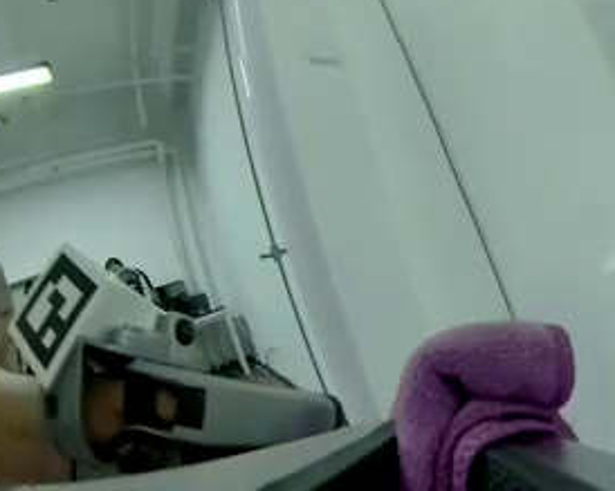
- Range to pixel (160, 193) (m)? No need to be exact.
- 4.16 meters.
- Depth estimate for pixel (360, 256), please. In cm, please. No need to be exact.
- 80 centimeters.
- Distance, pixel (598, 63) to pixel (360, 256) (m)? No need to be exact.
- 0.62 meters.
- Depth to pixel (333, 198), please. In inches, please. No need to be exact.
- 32 inches.
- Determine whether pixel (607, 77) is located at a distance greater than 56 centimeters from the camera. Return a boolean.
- False
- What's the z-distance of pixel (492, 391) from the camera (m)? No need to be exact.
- 0.08 meters.
